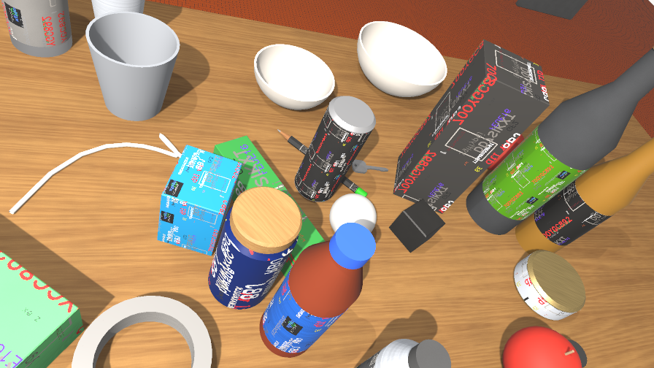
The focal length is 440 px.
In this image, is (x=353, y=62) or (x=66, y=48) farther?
(x=353, y=62)

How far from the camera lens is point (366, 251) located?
11.80 inches

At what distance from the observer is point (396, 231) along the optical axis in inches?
21.42

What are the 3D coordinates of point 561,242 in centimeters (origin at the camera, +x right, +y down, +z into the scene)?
(31.0, 7.7, 57.8)

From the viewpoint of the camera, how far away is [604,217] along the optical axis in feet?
1.75

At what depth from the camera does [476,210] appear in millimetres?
607

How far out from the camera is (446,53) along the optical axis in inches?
92.87

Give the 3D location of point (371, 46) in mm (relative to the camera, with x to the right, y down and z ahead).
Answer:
(76, -236, 751)

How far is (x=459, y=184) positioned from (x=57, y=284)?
1.465 feet

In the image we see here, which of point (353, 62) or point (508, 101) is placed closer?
point (508, 101)

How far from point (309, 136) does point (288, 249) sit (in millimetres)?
275

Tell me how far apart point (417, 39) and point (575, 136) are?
1.194 ft

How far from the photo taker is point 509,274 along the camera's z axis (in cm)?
57.8

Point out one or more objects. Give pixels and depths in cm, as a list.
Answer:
- cup [133,47]: 51.6 cm
- bowl [399,59]: 77.4 cm
- key [364,167]: 59.9 cm

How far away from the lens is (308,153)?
49.8 cm

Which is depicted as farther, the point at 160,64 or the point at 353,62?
the point at 353,62

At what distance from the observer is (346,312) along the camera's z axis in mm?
465

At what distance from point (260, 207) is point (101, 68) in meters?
0.25
